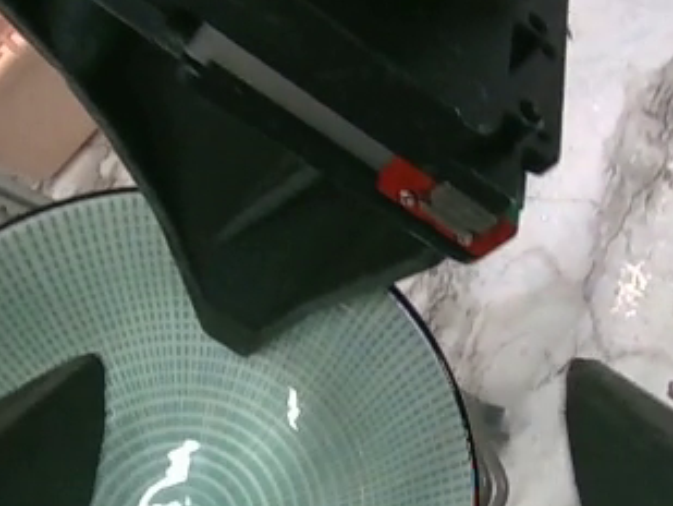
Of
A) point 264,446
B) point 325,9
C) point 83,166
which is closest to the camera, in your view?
point 325,9

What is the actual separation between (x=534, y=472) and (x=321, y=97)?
330mm

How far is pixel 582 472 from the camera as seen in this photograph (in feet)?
0.446

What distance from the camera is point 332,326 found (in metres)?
0.177

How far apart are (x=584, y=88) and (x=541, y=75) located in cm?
33.2

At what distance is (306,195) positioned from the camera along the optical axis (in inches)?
5.77

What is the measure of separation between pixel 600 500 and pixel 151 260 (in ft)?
0.324

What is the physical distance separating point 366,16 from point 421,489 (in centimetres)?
10.1

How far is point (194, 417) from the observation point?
0.615ft

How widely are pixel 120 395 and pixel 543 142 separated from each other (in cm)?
11.0

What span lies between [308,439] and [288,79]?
10.2 cm

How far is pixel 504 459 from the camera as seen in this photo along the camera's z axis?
0.400 meters

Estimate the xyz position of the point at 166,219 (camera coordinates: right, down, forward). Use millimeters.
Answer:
(-31, -6, 157)

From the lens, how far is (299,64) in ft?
0.325

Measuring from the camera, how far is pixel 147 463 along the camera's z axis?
0.185 meters

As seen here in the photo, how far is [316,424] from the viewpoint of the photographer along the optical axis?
183 millimetres

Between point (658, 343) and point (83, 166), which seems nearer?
point (658, 343)

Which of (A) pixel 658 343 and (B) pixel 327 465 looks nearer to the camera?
(B) pixel 327 465

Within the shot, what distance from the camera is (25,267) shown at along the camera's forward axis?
0.166 meters

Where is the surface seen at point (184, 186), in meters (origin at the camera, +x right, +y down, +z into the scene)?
(-0.027, -0.012, 0.154)

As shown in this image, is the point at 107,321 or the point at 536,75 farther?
the point at 107,321

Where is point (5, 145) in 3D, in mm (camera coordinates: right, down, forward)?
(-185, -60, 485)

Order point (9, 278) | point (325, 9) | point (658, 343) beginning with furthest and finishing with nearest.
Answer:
point (658, 343), point (9, 278), point (325, 9)
